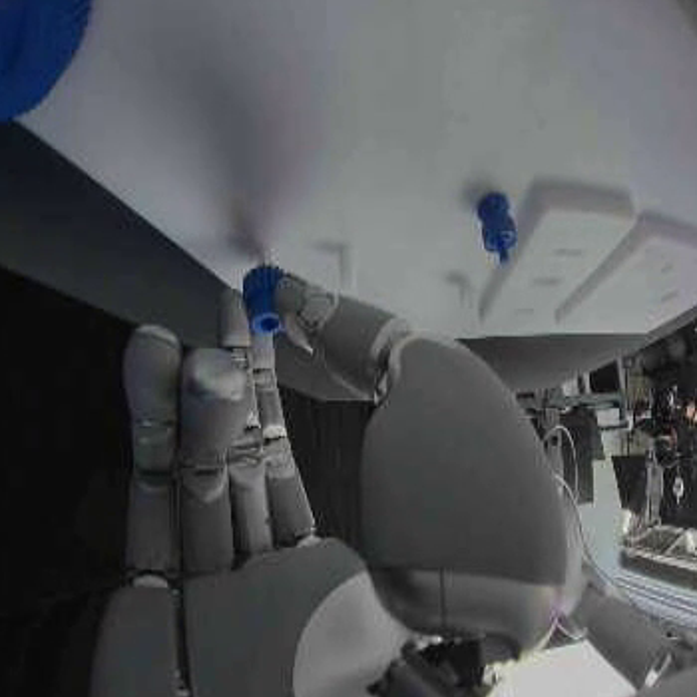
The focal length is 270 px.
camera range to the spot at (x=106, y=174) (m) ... 0.069
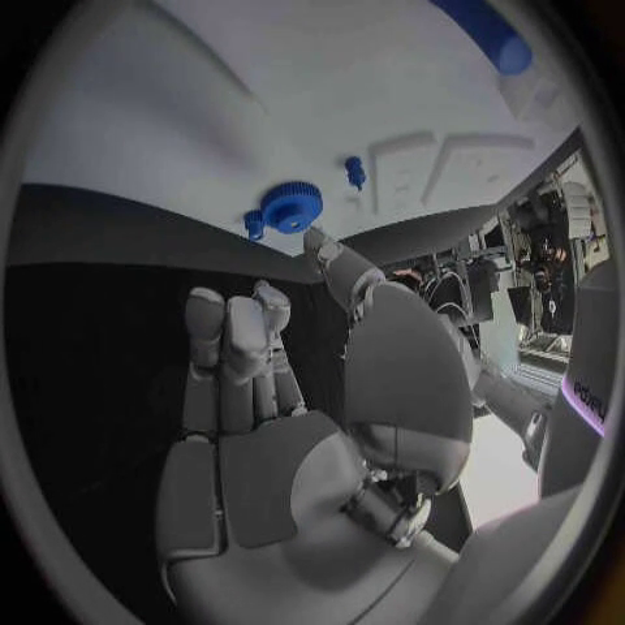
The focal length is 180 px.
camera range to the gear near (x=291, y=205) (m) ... 0.144
